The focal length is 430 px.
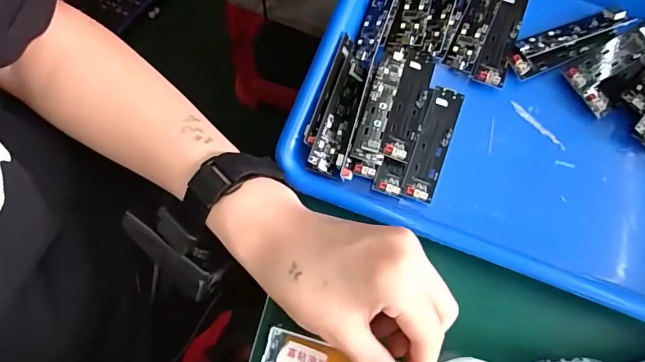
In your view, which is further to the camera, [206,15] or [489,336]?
[206,15]

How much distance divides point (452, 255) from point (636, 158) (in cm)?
16.0

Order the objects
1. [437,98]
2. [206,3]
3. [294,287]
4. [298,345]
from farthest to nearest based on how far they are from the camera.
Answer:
[206,3] > [437,98] > [298,345] > [294,287]

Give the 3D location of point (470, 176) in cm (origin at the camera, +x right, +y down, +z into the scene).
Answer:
(11.0, -0.3, 31.7)

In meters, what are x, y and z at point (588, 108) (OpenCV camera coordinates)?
(0.203, -0.055, 0.326)

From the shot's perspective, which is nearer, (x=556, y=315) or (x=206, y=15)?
(x=556, y=315)

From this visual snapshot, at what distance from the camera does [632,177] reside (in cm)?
31.7

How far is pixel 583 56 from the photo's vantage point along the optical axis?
0.331m

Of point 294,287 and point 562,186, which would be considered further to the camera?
point 562,186

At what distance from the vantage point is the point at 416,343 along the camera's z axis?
0.738 feet

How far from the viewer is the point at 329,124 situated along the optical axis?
1.000 feet

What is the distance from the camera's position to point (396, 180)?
310mm

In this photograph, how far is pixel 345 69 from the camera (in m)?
0.317

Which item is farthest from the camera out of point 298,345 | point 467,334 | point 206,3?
point 206,3

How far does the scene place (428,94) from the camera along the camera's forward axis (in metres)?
0.322

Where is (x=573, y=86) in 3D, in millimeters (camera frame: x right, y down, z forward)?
(192, -72, 326)

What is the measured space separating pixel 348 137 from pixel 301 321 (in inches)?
5.31

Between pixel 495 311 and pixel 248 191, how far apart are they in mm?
193

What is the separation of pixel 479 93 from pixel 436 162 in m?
0.065

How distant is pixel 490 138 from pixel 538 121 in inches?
1.56

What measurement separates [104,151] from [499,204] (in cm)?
29.0

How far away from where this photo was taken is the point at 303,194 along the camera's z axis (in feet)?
0.961

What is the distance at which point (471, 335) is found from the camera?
11.64 inches
